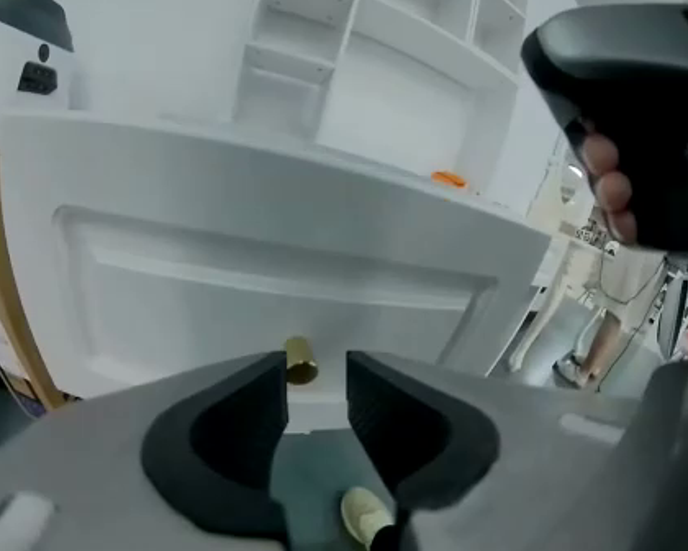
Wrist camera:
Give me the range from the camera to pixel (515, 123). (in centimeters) 97 centimeters
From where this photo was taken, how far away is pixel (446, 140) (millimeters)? 921 millimeters
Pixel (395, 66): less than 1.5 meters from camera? yes
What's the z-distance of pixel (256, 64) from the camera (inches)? 22 inches
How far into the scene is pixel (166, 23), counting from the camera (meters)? 0.42 meters
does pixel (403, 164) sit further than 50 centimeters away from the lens yes
